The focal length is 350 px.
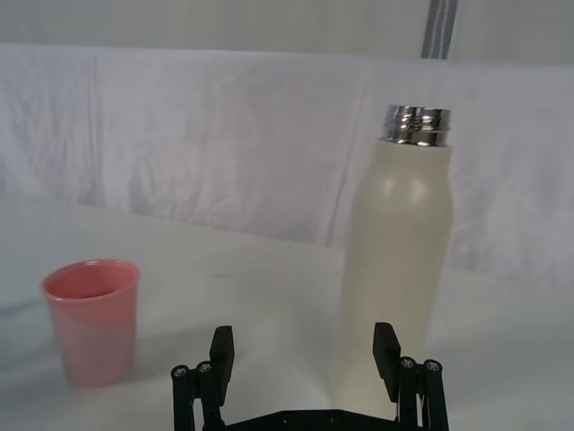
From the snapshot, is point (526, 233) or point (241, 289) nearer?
point (241, 289)

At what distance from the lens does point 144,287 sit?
1.396 ft

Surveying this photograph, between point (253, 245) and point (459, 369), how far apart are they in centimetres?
34.7

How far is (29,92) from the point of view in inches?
29.55

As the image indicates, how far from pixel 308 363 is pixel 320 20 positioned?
2.430 feet

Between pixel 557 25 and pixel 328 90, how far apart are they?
1.550ft

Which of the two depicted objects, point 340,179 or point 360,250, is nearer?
point 360,250

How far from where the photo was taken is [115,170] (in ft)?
2.437

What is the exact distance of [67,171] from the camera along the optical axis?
2.547 feet

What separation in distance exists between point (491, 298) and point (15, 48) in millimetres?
992

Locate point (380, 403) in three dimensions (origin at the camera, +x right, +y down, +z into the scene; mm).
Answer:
(63, 127, 245)

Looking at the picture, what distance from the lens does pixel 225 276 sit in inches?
18.49

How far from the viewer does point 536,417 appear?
0.910 ft

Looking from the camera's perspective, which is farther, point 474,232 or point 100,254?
point 474,232

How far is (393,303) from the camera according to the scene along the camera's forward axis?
8.67 inches

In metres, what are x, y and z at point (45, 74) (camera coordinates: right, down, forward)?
(-0.510, -0.306, 0.728)

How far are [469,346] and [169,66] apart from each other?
0.648m

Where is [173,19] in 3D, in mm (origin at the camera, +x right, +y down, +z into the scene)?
(-294, -506, 879)

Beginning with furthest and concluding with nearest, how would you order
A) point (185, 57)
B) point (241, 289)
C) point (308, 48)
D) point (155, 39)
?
point (155, 39) → point (308, 48) → point (185, 57) → point (241, 289)

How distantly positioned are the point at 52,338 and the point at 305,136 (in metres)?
0.455

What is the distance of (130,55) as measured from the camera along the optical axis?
66.5cm

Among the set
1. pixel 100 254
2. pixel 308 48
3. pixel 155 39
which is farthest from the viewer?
pixel 155 39

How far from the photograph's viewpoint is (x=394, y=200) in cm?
20.6
